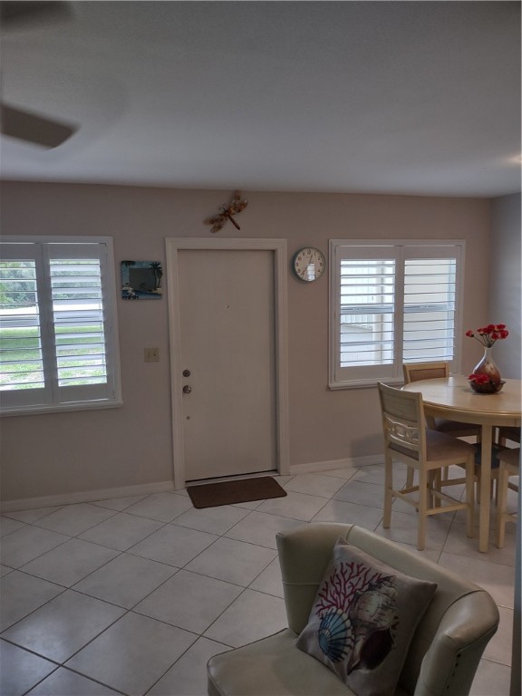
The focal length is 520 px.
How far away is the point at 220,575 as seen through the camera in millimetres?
2973

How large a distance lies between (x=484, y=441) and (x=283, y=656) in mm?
2049

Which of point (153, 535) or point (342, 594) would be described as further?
point (153, 535)

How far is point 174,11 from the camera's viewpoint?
1403 millimetres

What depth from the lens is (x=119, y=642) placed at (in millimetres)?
2428

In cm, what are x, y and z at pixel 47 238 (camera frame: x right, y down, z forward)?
(-154, -79, 373)

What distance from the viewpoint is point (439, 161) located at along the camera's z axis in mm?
3256

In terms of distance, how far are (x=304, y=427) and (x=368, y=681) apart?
120 inches

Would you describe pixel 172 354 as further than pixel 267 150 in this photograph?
Yes

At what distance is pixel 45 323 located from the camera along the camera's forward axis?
12.4 feet

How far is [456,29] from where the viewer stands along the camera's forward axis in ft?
5.08

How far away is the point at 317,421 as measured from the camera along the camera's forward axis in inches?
180

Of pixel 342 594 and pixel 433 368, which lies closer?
pixel 342 594

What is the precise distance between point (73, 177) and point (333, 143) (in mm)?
1829

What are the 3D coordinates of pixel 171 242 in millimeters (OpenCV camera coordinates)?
(-694, -821, 4012)

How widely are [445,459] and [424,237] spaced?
2.23 m

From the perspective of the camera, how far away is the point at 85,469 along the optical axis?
13.1ft

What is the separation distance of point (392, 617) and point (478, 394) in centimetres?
231

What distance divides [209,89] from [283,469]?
3.28 m

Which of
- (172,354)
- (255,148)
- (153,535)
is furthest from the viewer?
(172,354)

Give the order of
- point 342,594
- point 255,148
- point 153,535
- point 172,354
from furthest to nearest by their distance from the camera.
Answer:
1. point 172,354
2. point 153,535
3. point 255,148
4. point 342,594

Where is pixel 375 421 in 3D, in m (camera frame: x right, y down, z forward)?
(1.05, 0.68, 4.73)

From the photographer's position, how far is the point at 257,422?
4.47 m
